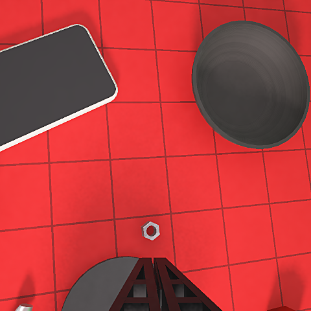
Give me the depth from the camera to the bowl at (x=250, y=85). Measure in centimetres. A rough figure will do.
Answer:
29
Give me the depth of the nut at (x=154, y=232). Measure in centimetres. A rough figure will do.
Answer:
24
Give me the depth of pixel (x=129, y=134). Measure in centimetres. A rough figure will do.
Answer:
25
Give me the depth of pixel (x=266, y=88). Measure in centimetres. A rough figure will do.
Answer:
29
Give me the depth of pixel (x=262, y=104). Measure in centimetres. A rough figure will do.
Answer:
29
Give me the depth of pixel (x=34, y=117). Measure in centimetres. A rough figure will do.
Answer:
22
